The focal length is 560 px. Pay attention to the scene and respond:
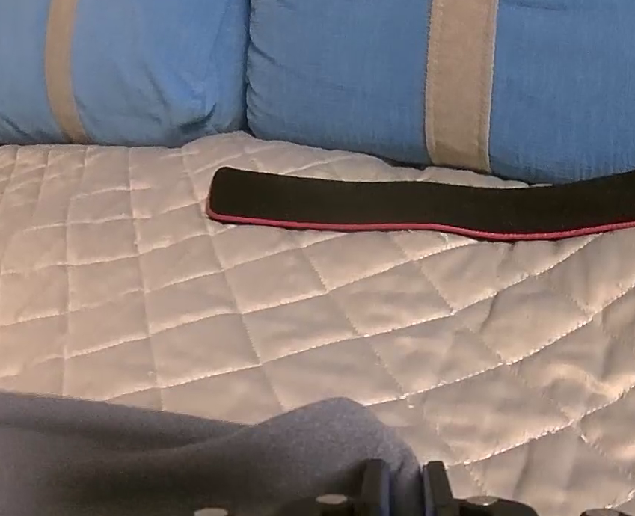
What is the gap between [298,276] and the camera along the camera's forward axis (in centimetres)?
29.6

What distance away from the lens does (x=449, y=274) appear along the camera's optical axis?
27.6 centimetres

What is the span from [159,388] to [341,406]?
0.106 metres

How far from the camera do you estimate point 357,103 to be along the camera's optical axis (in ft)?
1.263

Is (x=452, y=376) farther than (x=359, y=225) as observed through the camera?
No

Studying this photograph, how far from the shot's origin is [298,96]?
41.0cm

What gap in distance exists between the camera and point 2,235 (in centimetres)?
37.6

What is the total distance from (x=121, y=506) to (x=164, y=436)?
1.00 inches

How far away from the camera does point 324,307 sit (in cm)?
26.9

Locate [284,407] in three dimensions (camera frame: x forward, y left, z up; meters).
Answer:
(0.211, 0.013, -0.057)

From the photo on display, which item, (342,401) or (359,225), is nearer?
(342,401)

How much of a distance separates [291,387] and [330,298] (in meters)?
0.065

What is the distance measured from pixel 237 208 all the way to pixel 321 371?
0.156 m

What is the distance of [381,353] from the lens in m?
0.235

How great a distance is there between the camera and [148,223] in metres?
0.361

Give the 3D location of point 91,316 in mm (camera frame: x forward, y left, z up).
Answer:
(283, 123, -28)

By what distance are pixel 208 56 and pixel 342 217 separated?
0.727 ft

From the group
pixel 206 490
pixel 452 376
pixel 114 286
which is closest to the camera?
pixel 206 490

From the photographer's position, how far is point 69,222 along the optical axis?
360 millimetres

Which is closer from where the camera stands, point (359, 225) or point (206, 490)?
point (206, 490)

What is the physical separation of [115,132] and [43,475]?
417 millimetres

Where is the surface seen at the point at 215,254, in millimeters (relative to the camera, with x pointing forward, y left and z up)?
(325, 60, 3)

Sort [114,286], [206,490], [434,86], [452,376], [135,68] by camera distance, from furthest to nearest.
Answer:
1. [135,68]
2. [434,86]
3. [114,286]
4. [452,376]
5. [206,490]
